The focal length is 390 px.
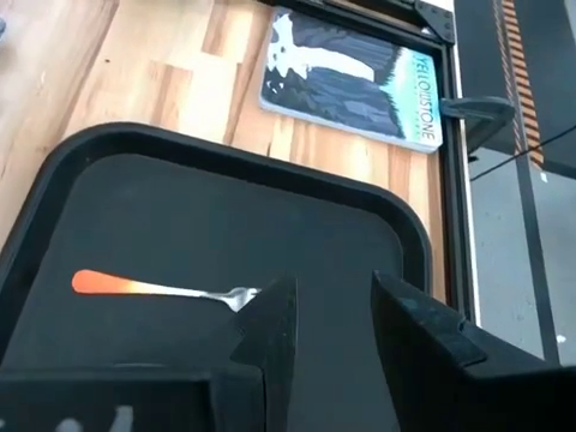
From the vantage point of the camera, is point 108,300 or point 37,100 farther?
point 37,100

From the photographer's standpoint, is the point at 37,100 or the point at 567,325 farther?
the point at 567,325

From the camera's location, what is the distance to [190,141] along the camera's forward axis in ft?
1.183

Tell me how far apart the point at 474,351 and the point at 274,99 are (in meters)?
0.388

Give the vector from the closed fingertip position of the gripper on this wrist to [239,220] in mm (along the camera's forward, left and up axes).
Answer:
(257, 60, 15)

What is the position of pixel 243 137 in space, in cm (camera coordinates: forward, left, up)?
(40.1, 4.6, 8.1)

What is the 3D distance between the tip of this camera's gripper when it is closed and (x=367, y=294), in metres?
0.275

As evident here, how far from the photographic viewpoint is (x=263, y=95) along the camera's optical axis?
16.37 inches

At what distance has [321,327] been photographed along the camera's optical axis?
347mm

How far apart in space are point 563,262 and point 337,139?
1509mm

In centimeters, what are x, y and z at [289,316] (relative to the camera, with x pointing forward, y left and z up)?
(8.0, 0.0, -2.1)

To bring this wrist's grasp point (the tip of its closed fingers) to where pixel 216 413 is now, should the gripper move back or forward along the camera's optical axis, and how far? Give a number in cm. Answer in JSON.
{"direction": "back", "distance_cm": 7.3}

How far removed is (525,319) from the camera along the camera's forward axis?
1.341 m

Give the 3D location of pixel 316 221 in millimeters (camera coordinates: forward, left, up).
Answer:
(385, -29, -5)

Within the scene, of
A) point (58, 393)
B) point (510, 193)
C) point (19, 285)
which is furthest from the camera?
point (510, 193)

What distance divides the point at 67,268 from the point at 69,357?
2.68 inches

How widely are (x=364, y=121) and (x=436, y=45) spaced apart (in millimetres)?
178

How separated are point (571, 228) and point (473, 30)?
105.9cm

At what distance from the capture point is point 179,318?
32.0 centimetres

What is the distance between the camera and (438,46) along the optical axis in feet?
1.667

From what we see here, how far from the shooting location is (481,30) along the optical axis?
1.900 meters

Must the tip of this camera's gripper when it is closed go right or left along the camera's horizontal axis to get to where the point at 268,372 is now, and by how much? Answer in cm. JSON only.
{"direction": "left", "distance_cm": 1.8}

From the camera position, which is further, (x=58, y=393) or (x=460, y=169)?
(x=460, y=169)

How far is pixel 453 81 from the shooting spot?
1.606ft

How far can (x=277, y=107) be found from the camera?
41.6cm

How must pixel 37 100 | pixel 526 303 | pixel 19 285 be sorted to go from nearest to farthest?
pixel 19 285 < pixel 37 100 < pixel 526 303

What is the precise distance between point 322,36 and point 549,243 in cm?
147.8
